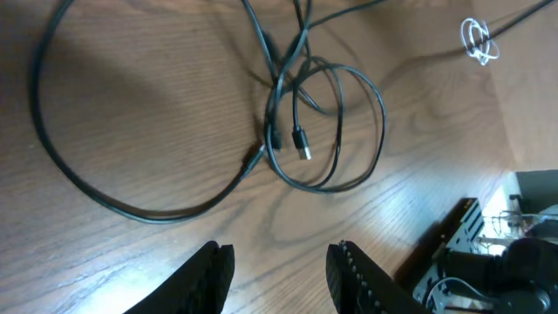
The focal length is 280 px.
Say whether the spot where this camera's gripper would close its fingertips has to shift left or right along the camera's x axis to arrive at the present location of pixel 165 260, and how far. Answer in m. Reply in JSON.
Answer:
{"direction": "left", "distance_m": 0.090}

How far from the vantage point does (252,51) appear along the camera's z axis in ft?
0.958

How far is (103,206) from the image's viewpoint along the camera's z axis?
19.9 cm

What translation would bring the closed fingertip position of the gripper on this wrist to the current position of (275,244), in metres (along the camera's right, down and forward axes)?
(-0.004, 0.054, 0.187)

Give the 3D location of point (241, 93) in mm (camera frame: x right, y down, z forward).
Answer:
(-39, -62, 279)

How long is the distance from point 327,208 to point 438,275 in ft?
0.706

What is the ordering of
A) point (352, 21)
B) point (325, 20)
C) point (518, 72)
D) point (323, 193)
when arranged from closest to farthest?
1. point (323, 193)
2. point (325, 20)
3. point (352, 21)
4. point (518, 72)

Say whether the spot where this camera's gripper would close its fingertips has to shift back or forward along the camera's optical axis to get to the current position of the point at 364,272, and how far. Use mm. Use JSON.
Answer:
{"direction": "back", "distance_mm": 23}

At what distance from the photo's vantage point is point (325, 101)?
350 mm

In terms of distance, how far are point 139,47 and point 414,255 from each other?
1.473 feet

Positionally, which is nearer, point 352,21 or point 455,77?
point 352,21

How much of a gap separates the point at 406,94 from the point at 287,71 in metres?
0.256

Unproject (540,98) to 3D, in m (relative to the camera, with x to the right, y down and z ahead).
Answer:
(0.650, -0.148, 0.703)

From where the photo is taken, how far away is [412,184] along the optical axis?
1.484ft

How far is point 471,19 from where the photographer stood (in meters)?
0.709

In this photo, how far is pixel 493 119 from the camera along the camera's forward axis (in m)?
0.734

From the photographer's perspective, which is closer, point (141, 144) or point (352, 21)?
point (141, 144)

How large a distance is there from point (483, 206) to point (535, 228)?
3063mm

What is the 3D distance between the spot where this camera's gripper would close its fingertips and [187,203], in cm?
15.9

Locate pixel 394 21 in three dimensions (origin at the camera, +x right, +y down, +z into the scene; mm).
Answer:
(192, -230, 476)

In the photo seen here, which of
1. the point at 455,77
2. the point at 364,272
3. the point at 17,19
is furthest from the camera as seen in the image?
the point at 455,77

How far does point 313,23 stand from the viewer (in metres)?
0.353

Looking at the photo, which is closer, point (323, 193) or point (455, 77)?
point (323, 193)

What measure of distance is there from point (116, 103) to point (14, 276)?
4.90 inches

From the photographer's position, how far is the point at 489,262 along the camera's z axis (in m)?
0.377

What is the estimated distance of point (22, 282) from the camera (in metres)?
0.170

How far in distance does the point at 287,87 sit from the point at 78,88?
19.2cm
